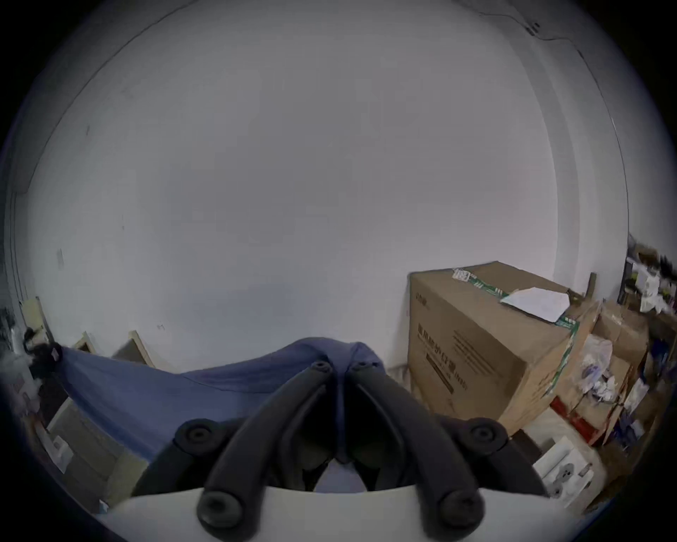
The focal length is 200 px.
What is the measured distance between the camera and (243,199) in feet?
2.17

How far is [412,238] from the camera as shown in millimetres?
772

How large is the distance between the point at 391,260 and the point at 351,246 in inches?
6.96

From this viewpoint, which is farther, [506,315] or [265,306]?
[265,306]

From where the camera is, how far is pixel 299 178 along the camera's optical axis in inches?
26.21

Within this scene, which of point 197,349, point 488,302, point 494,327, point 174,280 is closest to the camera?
point 494,327

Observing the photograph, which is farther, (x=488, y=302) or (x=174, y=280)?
(x=174, y=280)

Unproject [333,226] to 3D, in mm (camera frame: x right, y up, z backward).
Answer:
(-19, 165, -729)

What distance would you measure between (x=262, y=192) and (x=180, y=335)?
0.80 meters

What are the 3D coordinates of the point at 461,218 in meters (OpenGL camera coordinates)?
(0.546, 0.233, -0.767)

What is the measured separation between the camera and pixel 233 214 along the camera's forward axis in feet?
2.20

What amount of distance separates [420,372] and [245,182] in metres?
1.06

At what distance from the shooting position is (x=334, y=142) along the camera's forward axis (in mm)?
640

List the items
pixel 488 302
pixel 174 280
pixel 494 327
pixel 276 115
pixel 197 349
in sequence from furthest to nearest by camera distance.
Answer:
pixel 197 349
pixel 174 280
pixel 276 115
pixel 488 302
pixel 494 327

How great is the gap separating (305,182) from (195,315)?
0.75m

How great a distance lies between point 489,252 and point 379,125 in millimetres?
791

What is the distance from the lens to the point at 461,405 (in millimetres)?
451

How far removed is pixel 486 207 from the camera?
2.500 feet

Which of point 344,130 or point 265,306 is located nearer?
point 344,130

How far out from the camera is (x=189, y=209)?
636 millimetres

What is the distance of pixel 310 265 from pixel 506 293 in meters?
0.74

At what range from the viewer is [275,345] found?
2.733 ft

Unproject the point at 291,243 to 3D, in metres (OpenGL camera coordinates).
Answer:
(-0.174, 0.103, -0.728)
